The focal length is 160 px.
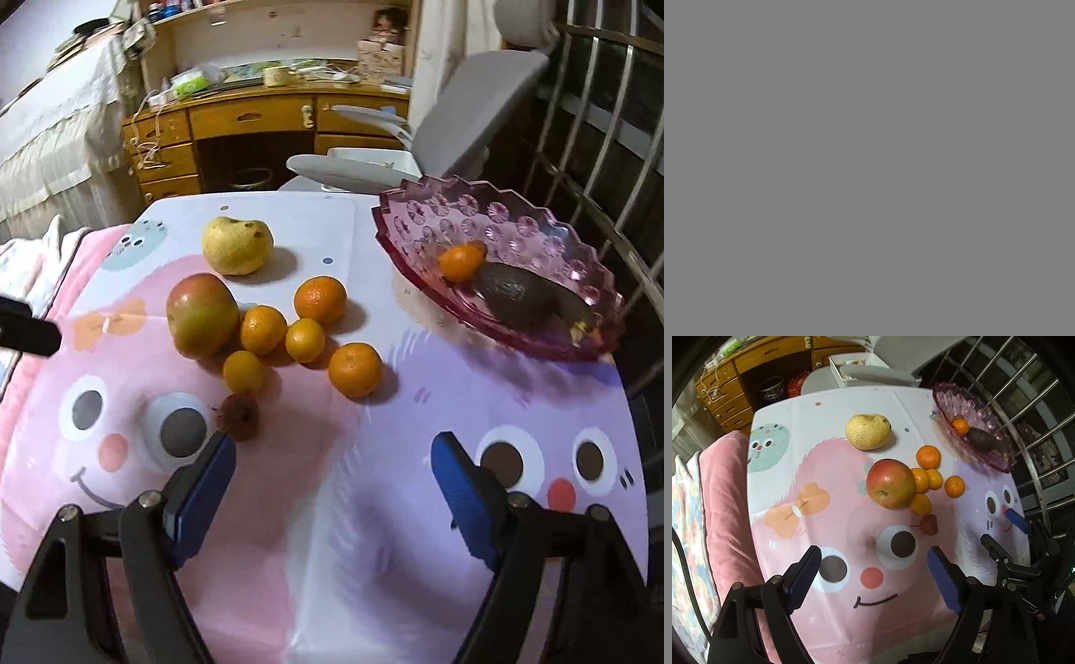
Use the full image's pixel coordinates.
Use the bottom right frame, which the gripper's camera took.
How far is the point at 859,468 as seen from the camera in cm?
25.1

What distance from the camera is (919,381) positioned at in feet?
1.452

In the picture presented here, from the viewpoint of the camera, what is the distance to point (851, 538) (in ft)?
0.737

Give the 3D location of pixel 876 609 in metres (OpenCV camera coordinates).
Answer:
(0.006, 0.161, 0.205)

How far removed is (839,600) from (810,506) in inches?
5.95

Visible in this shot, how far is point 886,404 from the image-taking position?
0.300 meters

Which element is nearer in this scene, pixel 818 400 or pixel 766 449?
pixel 766 449

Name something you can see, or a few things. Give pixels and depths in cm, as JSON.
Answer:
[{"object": "table", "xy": [832, 419], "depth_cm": 26.6}, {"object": "apple", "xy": [890, 483], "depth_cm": 19.2}]

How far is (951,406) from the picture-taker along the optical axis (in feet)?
1.037

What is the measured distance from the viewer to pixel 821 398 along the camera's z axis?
27.5cm

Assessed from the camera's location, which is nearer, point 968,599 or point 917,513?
point 968,599

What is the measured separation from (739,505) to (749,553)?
0.508 feet

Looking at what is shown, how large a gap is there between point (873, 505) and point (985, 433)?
34.2 cm

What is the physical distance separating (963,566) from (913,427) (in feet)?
0.999

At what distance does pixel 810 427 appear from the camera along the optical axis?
254mm

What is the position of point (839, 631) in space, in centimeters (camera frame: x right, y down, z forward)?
(-5.3, 19.9, 18.6)

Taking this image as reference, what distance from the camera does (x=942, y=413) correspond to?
0.230 metres

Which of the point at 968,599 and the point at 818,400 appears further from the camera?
the point at 818,400
